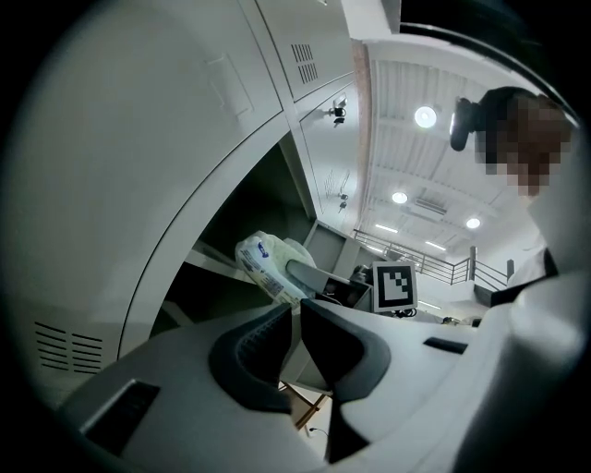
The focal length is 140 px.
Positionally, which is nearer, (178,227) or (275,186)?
(178,227)

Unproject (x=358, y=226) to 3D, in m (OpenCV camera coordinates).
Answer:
(2.512, -0.346, 5.410)

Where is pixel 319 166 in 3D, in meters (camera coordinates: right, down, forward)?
(0.052, -0.157, 0.297)

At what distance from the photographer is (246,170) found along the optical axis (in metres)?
0.144

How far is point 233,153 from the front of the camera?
0.123 metres

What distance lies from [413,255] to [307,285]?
5.776m

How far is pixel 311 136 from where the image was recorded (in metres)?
0.228

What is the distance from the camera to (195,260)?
171mm

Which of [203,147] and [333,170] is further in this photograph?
[333,170]

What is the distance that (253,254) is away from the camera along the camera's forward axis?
19.6cm

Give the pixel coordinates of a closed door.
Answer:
[139, 167]

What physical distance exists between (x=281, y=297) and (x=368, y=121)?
3.913 metres

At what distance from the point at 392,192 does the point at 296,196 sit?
5.031 meters

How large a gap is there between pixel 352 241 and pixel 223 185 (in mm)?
343

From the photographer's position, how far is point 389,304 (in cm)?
14.5

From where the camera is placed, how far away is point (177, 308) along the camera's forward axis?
1.002ft

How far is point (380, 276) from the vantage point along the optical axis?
0.523ft

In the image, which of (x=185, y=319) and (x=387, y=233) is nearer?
(x=185, y=319)
